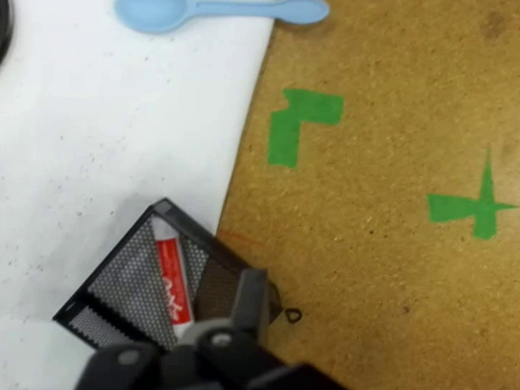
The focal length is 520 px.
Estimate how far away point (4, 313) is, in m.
0.385
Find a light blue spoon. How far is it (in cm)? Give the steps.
Pixel: (155, 7)
Opposite edges: (115, 7), (329, 7)
Apparent span = 329 - 115 = 214 px
True span ≈ 14.6 cm
Depth = focal length * true span / apparent span = 520 * 14.6 / 214 = 35.5 cm
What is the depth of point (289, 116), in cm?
38.8
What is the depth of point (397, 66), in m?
0.392
